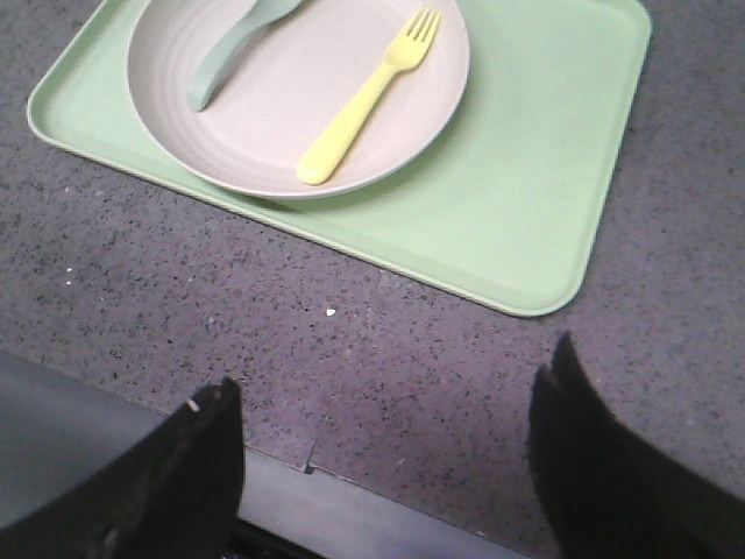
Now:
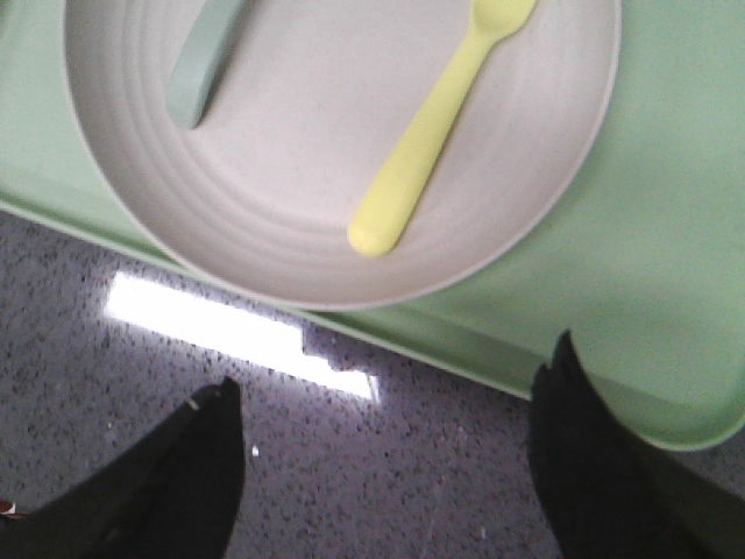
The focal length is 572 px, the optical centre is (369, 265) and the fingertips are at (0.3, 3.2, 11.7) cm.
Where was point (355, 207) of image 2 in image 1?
[301, 157]
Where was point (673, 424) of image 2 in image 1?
[522, 302]
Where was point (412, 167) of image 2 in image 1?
[339, 136]
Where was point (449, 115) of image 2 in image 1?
[364, 110]
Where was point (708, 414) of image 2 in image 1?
[547, 295]
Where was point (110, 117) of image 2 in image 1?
[149, 102]
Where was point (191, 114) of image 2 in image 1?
[200, 99]
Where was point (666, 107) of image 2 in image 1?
[511, 117]
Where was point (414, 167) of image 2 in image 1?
[340, 136]
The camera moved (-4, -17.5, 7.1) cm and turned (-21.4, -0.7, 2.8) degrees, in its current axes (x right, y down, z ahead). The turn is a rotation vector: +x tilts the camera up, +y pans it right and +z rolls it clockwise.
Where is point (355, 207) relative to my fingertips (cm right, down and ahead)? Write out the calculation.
In image 1: (301, 157)
Lens distortion: small
Without the rotation = (301, 157) rotated by (21.4, 0.7, -2.8) degrees = (286, -89)
Parallax in y = -89 - 207 = -296 px
Pixels from centre = -89 - 265 = -354 px
Depth = (focal length · move down - pixels from centre · move ahead) / parallax = (572 · (-17.5) - (-354) · 7.1) / (-296) = (-10010 - (-2513.4)) / (-296) = -7496.6 / (-296) = 25.3 cm
Right of the camera = (x - centre x) · depth / focal length = (355 - 369) · 25.3 / 572 = -0.6 cm
Down from the camera = (y - centre y) · depth / focal length = (207 - 265) · 25.3 / 572 = -2.6 cm
Offset = (right, down, depth) - fingertips = (-0.6, -2.6, 25.3) - (0.3, 3.2, 11.7) = (-0.9, -5.8, 13.6) cm
Is that point where the fingertips would close? no
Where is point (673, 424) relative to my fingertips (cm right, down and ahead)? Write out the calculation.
In image 1: (522, 302)
Lens distortion: small
Without the rotation = (522, 302) rotated by (21.4, 0.7, -2.8) degrees = (534, 74)
Parallax in y = 74 - 424 = -350 px
Pixels from centre = 74 - 265 = -191 px
Depth = (focal length · move down - pixels from centre · move ahead) / parallax = (572 · (-17.5) - (-191) · 7.1) / (-350) = (-10010 - (-1356.1)) / (-350) = -8653.9 / (-350) = 24.7 cm
Right of the camera = (x - centre x) · depth / focal length = (673 - 369) · 24.7 / 572 = 13.1 cm
Down from the camera = (y - centre y) · depth / focal length = (424 - 265) · 24.7 / 572 = 6.9 cm
Offset = (right, down, depth) - fingertips = (13.1, 6.9, 24.7) - (0.3, 3.2, 11.7) = (12.8, 3.7, 13.0) cm
Is that point where the fingertips would close? no
